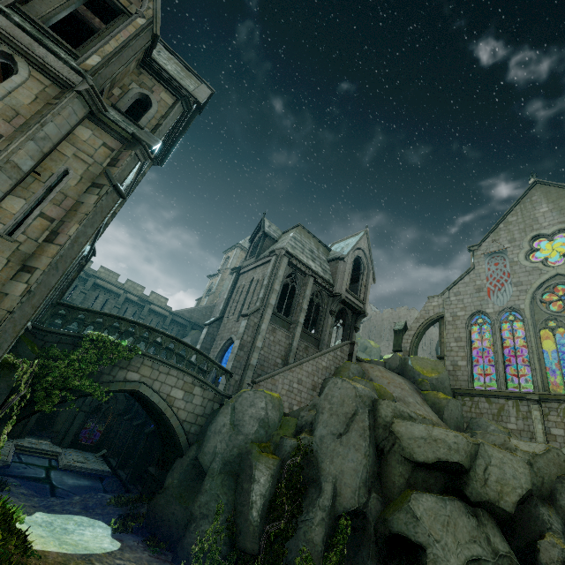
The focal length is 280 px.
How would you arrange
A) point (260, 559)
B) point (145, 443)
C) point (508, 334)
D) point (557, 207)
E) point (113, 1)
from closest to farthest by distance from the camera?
point (260, 559)
point (113, 1)
point (145, 443)
point (557, 207)
point (508, 334)

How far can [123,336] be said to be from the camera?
15570mm

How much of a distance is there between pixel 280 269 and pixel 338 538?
16.6 meters

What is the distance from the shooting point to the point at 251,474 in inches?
440

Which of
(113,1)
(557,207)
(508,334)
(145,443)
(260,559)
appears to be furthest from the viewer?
(508,334)

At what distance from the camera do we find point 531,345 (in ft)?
68.8

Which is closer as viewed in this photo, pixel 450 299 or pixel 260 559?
pixel 260 559

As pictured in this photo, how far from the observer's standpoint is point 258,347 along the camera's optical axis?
1997cm

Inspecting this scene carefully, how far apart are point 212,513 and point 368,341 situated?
42305mm

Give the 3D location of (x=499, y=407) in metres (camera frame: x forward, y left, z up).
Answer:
(20.47, -15.70, -9.05)

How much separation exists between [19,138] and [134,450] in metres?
20.6

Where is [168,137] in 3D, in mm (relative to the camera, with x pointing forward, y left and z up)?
(17469, 7069, 8980)

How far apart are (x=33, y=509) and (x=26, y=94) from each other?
15.8 metres

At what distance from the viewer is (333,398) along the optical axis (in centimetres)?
1307

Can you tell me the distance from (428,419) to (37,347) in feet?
52.0

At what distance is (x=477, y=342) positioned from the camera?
29422 mm

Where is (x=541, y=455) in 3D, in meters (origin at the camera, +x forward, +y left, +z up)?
(10.20, -9.36, -6.23)

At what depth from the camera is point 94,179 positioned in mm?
10289

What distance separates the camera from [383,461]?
11.0m

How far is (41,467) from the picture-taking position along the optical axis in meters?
18.0

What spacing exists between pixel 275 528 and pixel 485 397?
62.7 ft

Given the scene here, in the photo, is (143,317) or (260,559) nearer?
(260,559)

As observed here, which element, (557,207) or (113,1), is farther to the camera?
(557,207)
